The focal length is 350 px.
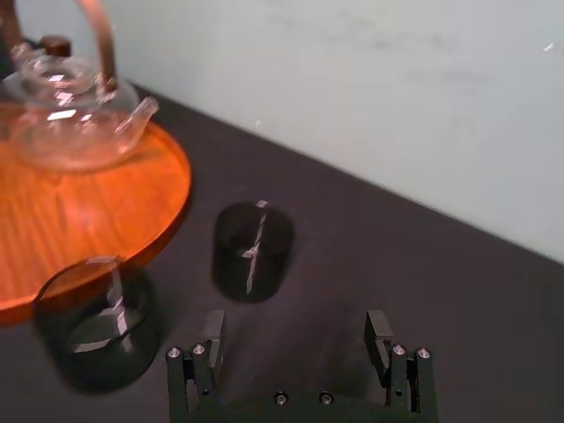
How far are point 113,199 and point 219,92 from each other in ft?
0.835

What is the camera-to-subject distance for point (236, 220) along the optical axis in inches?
11.80

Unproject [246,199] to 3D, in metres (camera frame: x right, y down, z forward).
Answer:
(-0.043, -0.020, 0.398)

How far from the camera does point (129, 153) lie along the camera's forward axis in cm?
38.7

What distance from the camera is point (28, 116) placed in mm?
333

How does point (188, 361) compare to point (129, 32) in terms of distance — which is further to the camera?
point (129, 32)

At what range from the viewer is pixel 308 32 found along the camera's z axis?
0.419 meters

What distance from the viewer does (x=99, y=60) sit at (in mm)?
324

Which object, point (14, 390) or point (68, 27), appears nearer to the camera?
point (14, 390)

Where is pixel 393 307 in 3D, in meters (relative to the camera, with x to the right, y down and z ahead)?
(0.099, 0.083, 0.314)

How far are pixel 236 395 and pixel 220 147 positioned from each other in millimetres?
331

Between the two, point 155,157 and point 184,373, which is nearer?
point 184,373

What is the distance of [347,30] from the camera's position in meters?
0.398

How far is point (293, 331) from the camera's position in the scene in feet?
0.906

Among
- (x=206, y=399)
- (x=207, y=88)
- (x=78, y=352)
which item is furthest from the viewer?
(x=207, y=88)

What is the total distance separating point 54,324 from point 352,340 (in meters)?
0.212

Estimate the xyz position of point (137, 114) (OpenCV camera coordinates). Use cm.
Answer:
(-15.0, -10.5, 35.2)

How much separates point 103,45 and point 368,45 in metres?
0.278

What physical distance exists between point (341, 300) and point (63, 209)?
27.6 centimetres

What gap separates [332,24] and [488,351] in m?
0.376

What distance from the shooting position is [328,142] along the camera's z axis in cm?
48.5

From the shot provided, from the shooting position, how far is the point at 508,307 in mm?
340

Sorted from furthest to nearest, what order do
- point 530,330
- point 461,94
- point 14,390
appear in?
point 461,94, point 530,330, point 14,390
